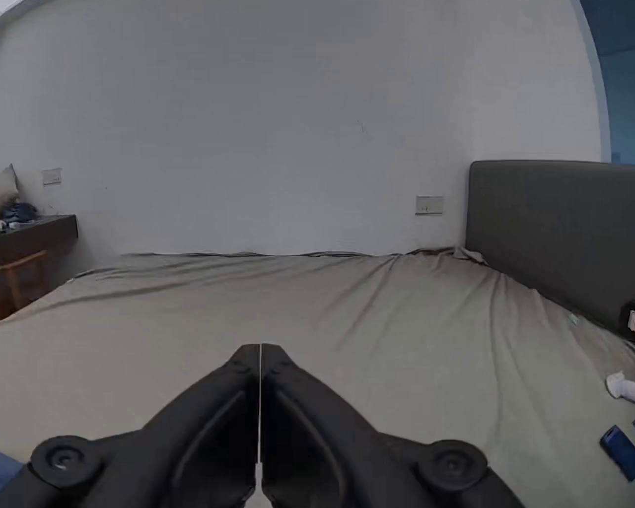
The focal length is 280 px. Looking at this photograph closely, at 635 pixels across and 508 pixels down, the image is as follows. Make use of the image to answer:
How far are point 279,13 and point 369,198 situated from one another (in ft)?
3.50

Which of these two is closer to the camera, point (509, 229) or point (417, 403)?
point (417, 403)

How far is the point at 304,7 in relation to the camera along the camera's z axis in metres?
1.06

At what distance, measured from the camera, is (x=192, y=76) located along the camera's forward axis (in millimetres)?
1092

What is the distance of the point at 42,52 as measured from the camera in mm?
823

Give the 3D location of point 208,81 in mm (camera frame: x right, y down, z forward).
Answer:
(-501, -843, 1114)

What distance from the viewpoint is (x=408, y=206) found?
143.4cm

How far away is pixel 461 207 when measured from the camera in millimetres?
1475

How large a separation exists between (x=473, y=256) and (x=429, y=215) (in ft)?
1.07

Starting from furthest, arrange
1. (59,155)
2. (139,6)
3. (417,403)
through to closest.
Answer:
(59,155)
(139,6)
(417,403)

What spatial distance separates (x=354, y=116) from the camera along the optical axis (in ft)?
4.15

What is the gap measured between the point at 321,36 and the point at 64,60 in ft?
5.04

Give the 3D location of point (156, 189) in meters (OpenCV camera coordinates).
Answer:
(-0.811, -0.322, 1.228)

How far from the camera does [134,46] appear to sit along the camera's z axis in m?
0.98

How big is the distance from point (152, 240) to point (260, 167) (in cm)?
69.3

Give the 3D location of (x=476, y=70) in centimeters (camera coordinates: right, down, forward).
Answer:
(99.0, -100.5, 124.9)

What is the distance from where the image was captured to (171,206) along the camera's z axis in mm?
1265

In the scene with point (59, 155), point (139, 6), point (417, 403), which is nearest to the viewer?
point (417, 403)

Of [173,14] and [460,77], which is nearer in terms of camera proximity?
[173,14]

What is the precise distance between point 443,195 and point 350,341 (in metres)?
1.09

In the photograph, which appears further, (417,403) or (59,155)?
(59,155)

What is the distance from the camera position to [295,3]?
1.05 meters

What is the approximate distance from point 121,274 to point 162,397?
31.44 inches
